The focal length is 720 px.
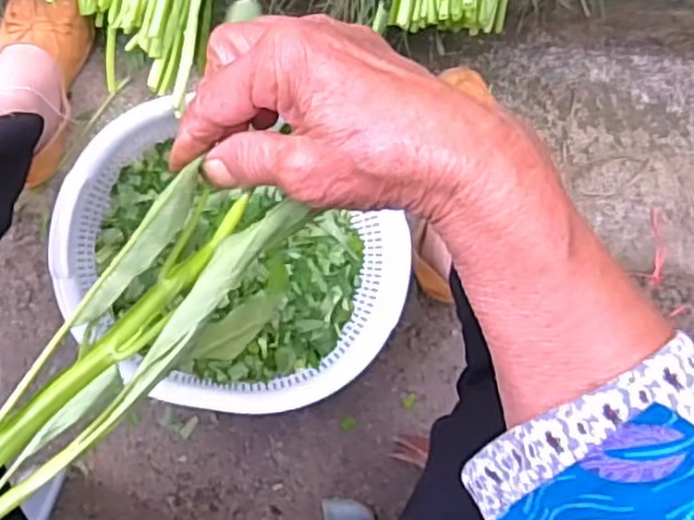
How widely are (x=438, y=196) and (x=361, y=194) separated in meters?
0.027

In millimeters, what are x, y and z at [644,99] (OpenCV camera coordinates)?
(330, -189, 851)

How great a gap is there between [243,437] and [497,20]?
1.603ft

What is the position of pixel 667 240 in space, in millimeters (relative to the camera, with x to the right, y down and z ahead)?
(349, -29, 856)

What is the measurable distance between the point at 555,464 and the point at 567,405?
0.073 ft

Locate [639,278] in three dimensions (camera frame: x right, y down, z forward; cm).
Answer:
(31.9, 1.3, 86.2)

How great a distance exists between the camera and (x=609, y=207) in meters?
0.845

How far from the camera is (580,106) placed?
83.6 cm

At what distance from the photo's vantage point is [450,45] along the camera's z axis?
0.808 meters

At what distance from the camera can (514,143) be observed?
0.261 metres

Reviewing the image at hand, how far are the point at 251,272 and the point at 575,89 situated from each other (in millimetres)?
430

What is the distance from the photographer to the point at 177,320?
0.916 ft

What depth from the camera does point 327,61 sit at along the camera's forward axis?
0.250 meters

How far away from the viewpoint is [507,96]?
821mm

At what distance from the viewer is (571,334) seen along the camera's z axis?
0.857 ft

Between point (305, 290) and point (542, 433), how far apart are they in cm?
45.9

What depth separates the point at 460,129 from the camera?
251 millimetres

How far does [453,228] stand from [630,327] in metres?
0.067
